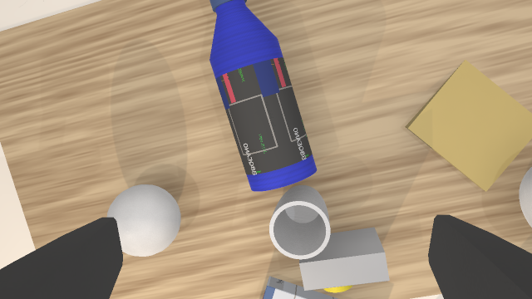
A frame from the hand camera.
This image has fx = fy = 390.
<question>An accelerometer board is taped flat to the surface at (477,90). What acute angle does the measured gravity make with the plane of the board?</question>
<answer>81 degrees</answer>
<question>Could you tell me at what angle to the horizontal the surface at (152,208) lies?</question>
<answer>52 degrees</answer>
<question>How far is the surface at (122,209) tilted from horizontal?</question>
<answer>37 degrees</answer>
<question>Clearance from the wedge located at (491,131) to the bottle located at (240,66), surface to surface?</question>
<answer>0.09 metres</answer>
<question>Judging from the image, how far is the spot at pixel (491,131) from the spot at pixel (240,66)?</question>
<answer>0.23 metres</answer>
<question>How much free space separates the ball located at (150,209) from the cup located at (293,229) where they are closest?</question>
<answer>0.09 metres</answer>
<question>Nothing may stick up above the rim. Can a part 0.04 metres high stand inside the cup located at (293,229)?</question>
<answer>Yes</answer>
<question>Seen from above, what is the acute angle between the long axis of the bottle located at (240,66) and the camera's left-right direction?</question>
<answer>73 degrees</answer>
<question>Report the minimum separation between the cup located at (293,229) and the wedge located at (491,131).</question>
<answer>0.10 metres</answer>
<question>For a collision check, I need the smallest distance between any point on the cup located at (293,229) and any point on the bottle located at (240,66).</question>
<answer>0.01 metres</answer>
